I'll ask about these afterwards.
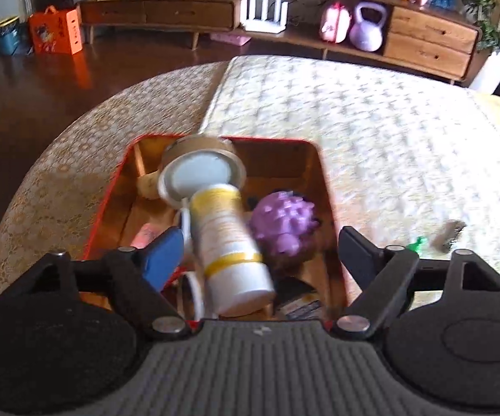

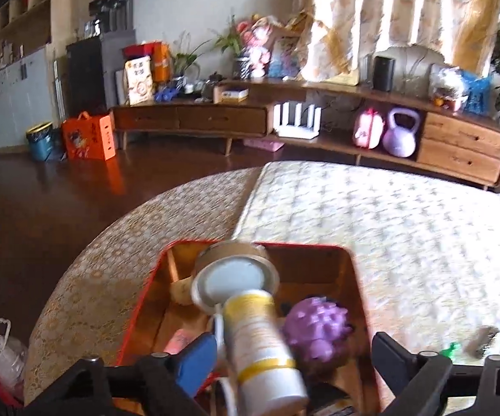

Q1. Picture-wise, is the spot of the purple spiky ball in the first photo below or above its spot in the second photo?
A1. above

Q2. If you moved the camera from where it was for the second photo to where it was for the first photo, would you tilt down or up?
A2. down

